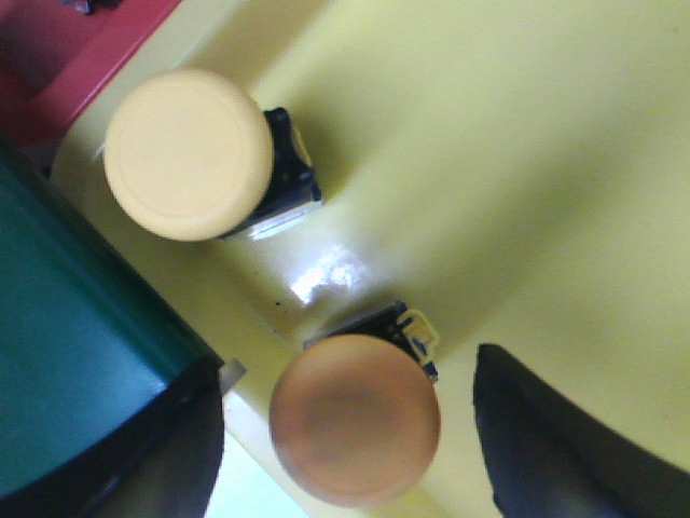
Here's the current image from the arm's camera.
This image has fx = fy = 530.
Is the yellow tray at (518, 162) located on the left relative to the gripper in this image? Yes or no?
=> No
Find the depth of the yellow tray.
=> Approximately 18.7 centimetres
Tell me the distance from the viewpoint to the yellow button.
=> Approximately 11.2 centimetres
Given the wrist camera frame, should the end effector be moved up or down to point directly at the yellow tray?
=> Up
